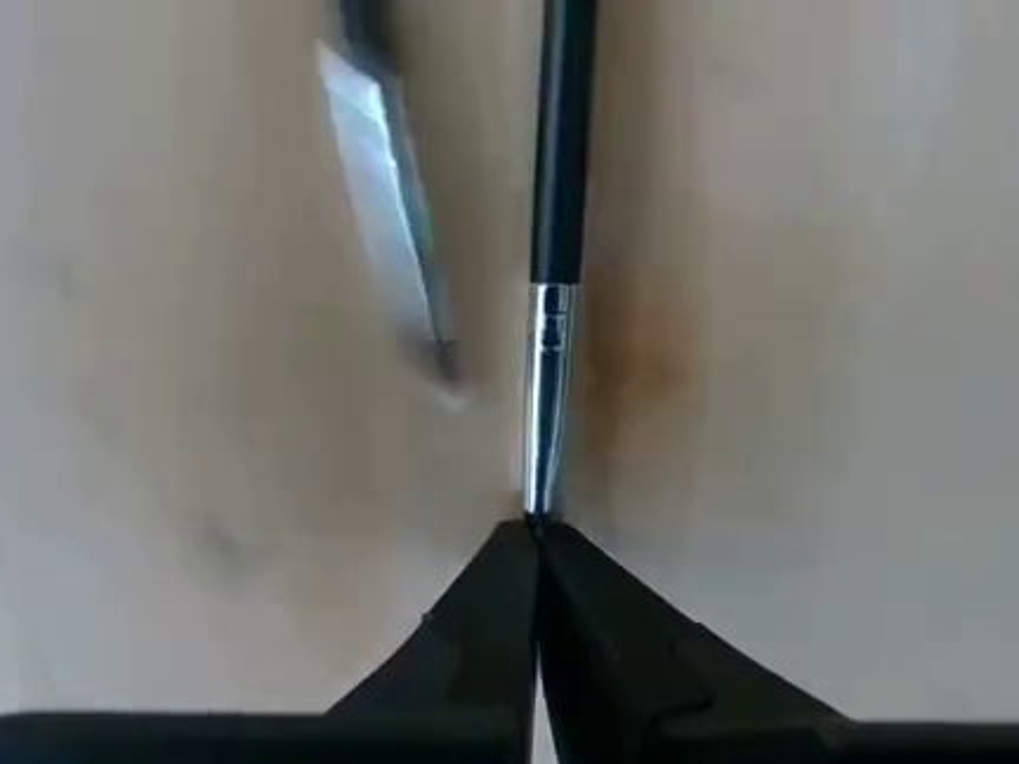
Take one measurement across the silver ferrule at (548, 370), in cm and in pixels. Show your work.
Real size ≈ 3.2 cm
Endpoints: (537, 515), (556, 283)
Size in pixels = sqrt((556 - 537)^2 + (515 - 283)^2) = 233 px
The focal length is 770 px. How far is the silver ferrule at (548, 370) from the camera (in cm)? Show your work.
Distance = focal length * real size / size in pixels = 770 * 3.2 / 233 = 10.6 cm
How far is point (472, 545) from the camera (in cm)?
11.1
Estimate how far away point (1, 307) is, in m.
0.094
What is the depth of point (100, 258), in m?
0.093
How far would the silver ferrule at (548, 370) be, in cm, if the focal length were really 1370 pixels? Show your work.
Distance = focal length * real size / size in pixels = 1370 * 3.2 / 233 = 18.8 cm
